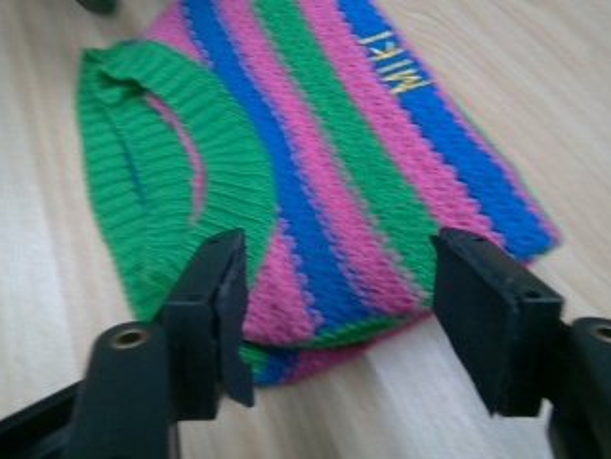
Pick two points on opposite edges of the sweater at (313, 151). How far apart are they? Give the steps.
Physical size ≈ 12.8 cm
Edges: (113, 259), (437, 86)
Size in the image = √((437 - 113)² + (259 - 86)²) = 367 px
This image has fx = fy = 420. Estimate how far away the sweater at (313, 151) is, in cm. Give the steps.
Depth = focal length · physical size / size in the image = 420 · 12.8 / 367 = 14.6 cm
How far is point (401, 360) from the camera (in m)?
0.13
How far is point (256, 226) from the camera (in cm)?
13.8
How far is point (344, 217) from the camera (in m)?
0.14
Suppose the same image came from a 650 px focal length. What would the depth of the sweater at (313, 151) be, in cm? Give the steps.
Depth = focal length · physical size / size in the image = 650 · 12.8 / 367 = 22.7 cm
